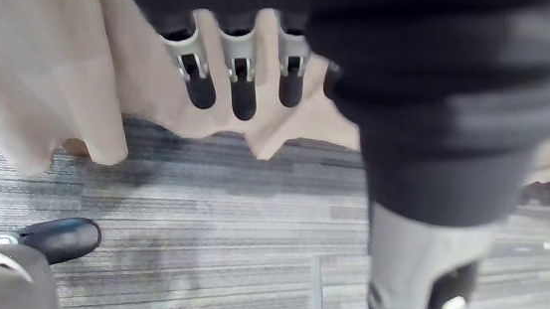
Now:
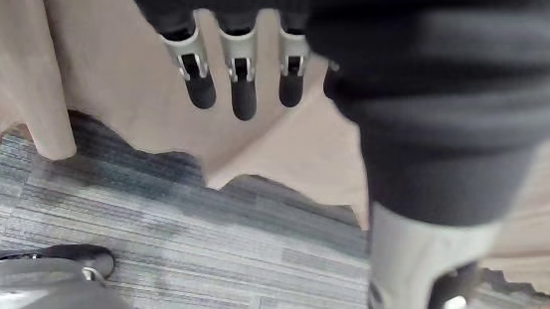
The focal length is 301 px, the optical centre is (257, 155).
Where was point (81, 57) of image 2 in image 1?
[133, 52]
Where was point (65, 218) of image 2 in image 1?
[126, 219]
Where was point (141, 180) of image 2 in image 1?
[184, 170]
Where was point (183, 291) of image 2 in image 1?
[248, 264]
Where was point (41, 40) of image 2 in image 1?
[98, 43]
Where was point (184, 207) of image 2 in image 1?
[229, 187]
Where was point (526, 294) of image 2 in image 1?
out of view
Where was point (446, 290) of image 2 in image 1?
on the gripper
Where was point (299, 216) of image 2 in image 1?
[339, 172]
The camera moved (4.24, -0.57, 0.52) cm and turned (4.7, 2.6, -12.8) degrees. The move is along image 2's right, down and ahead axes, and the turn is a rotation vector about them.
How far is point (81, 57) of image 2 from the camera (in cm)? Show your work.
In image 1: (133, 52)
Lens distortion: small
With the camera's turn undone = (133, 52) rotated by (-4.7, -2.6, 12.8) degrees = (144, 51)
Parallax in x = 144 - 81 = 63 px
Pixels from centre = 144 - 257 = -113 px
Depth = (focal length * move right - pixels from centre * move ahead) / parallax = (301 * 4.24 - (-113) * 0.52) / 63 = (1276.24 - (-58.76)) / 63 = 1335 / 63 = 21.2 cm
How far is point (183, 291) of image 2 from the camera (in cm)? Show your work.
In image 1: (248, 264)
Lens distortion: small
With the camera's turn undone = (248, 264) rotated by (-4.7, -2.6, 12.8) degrees = (206, 287)
Parallax in x = 206 - 183 = 23 px
Pixels from centre = 206 - 257 = -51 px
Depth = (focal length * move right - pixels from centre * move ahead) / parallax = (301 * 4.24 - (-51) * 0.52) / 23 = (1276.24 - (-26.52)) / 23 = 1302.76 / 23 = 56.6 cm
